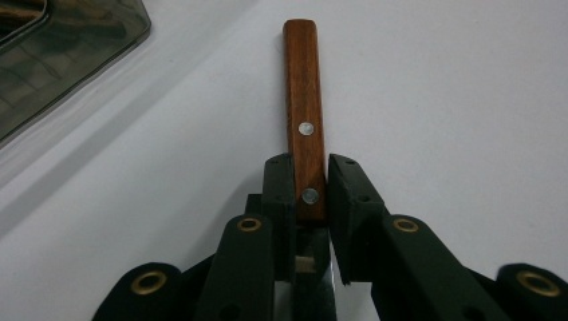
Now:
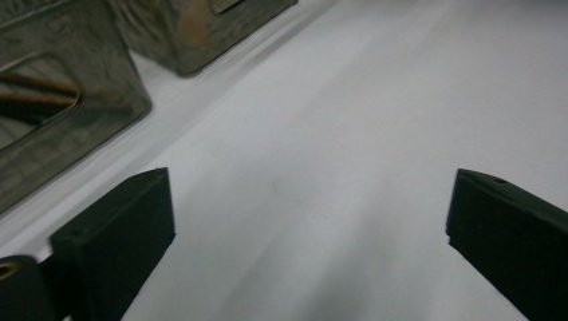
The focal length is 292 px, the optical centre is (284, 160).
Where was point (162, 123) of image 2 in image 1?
[167, 50]
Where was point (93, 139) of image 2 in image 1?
[76, 71]
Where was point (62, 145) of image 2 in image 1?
[33, 77]
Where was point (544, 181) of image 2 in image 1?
out of view
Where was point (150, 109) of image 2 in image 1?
[149, 30]
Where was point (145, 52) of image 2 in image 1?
out of view
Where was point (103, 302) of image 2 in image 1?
on the gripper
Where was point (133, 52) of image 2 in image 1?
out of view
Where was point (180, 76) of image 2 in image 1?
out of view
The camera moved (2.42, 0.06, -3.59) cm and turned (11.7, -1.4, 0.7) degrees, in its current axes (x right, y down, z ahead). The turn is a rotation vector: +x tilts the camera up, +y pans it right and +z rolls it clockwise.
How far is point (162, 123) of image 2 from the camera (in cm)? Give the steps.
In image 1: (167, 50)
Lens distortion: small
Corrected for the turn = (167, 50) rotated by (-11.7, 1.4, -0.7) degrees = (180, 116)
Parallax in x = 180 - 162 = 18 px
Pixels from centre = 180 - 284 = -104 px
Depth = (focal length · move right - pixels from centre · move ahead) / parallax = (292 · 2.42 - (-104) · (-3.59)) / 18 = (706.64 - 373.36) / 18 = 333.28 / 18 = 18.5 cm
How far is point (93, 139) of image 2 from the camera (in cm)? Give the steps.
In image 1: (76, 71)
Lens distortion: small
Corrected for the turn = (76, 71) rotated by (-11.7, 1.4, -0.7) degrees = (94, 136)
Parallax in y = 136 - 139 = -3 px, too small to triangulate
Depth by eye ≈ 16.6 cm
